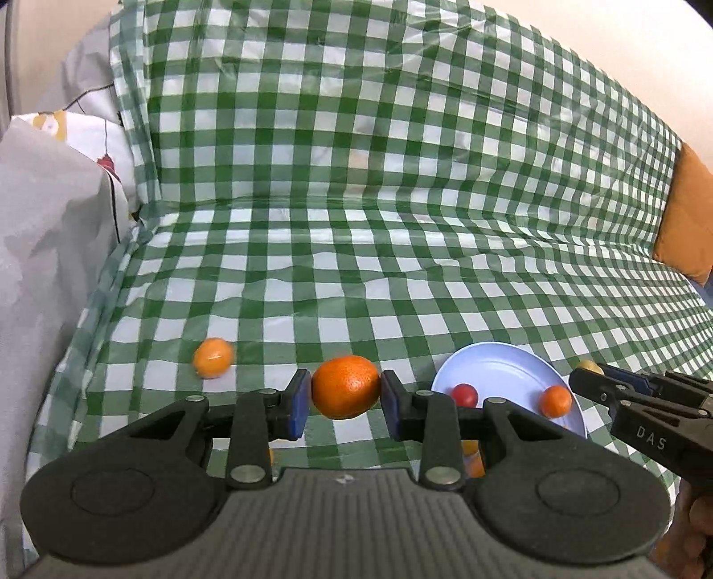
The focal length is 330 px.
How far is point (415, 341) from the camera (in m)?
0.38
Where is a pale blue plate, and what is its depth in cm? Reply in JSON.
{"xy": [496, 369], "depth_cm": 35.7}
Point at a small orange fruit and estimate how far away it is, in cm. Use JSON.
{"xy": [345, 385], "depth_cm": 14.2}
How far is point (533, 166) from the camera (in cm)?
56.2
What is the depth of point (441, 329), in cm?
39.7
